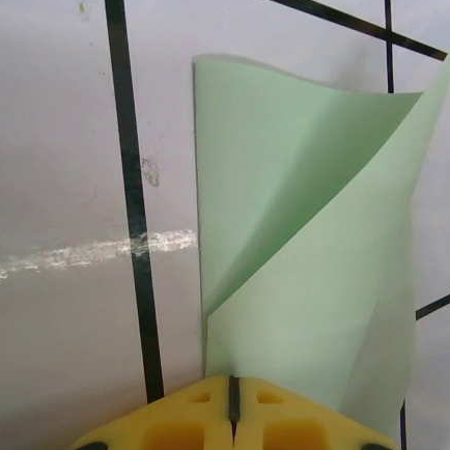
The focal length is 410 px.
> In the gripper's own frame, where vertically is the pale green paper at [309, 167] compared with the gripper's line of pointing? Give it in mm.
42 millimeters up relative to the gripper axis.
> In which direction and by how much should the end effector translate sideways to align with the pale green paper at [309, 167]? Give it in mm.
Should be 21 millimeters to the right.
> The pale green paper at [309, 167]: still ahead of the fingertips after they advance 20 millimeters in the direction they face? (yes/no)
yes
